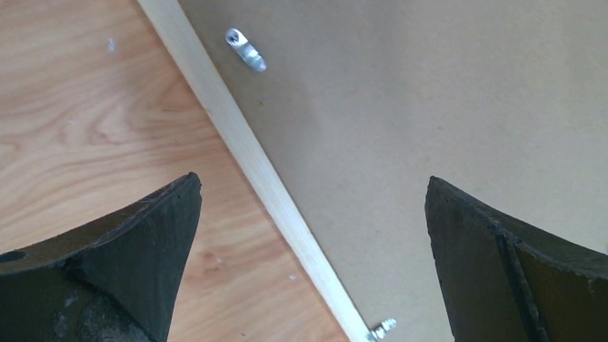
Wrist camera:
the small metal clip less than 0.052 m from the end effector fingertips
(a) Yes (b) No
(b) No
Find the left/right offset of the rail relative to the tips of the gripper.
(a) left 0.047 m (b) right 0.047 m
(a) left 0.047 m
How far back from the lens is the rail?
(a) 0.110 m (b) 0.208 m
(b) 0.208 m
